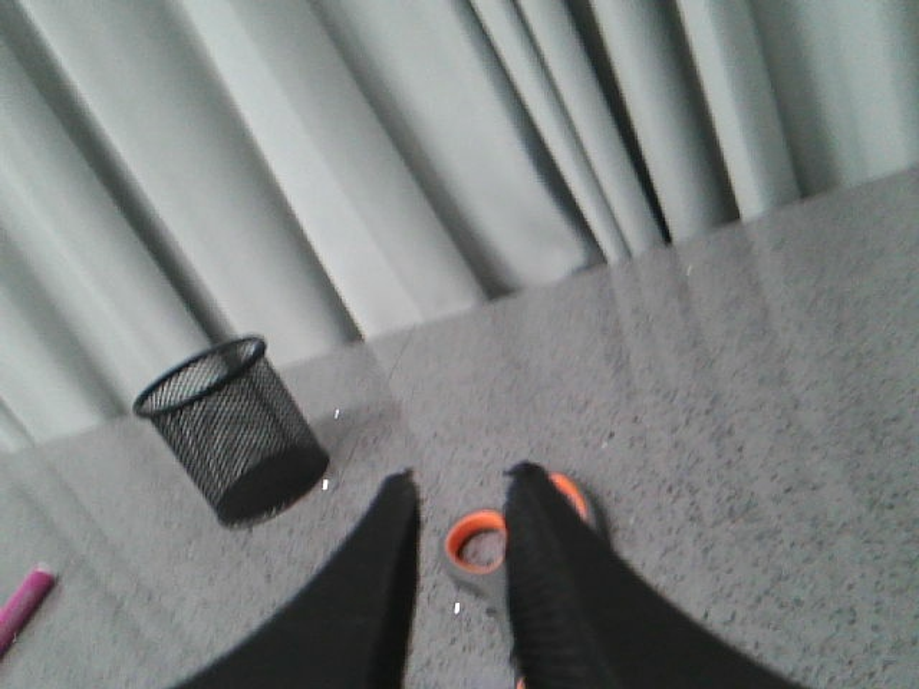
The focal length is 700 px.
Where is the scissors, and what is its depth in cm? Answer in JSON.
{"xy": [476, 582], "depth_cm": 30.8}
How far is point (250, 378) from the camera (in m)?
0.446
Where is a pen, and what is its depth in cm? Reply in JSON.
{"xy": [22, 602], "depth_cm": 46.1}
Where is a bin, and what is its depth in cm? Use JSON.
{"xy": [230, 429], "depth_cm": 44.2}
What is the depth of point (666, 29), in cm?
54.8
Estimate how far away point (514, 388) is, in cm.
47.2
